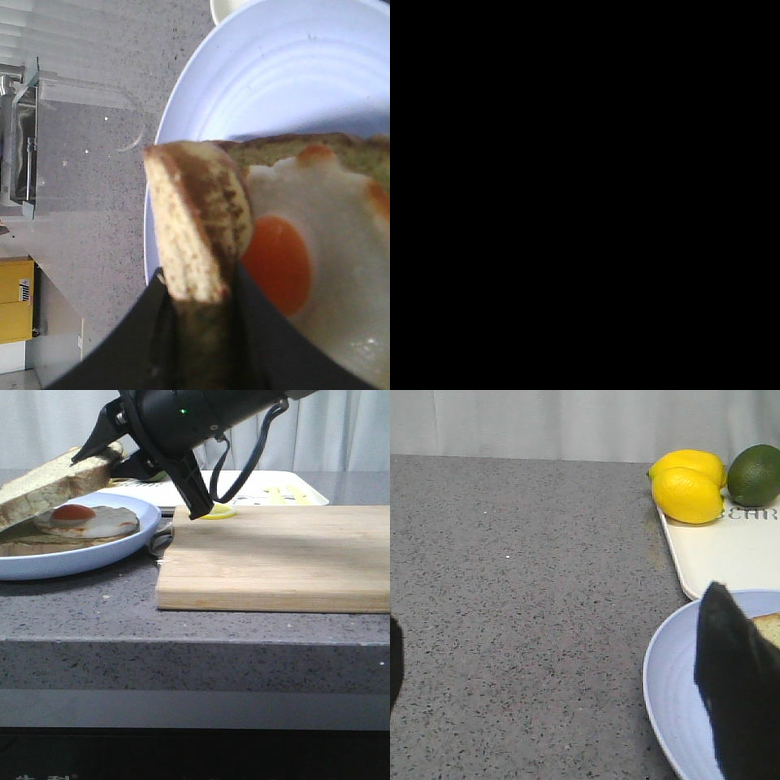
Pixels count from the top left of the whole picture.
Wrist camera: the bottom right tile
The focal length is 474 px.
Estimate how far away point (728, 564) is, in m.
0.473
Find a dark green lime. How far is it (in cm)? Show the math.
Pixel: (759, 475)
Opposite edges: (742, 505), (772, 447)
Apparent span = √((772 - 742)² + (505 - 447)²) = 65 px
Physical span ≈ 7.8 cm
Distance from the camera = focal length × physical span / apparent span = 474 × 7.8 / 65 = 56.9 cm
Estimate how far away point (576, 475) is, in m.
0.669
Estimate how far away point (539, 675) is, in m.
0.345
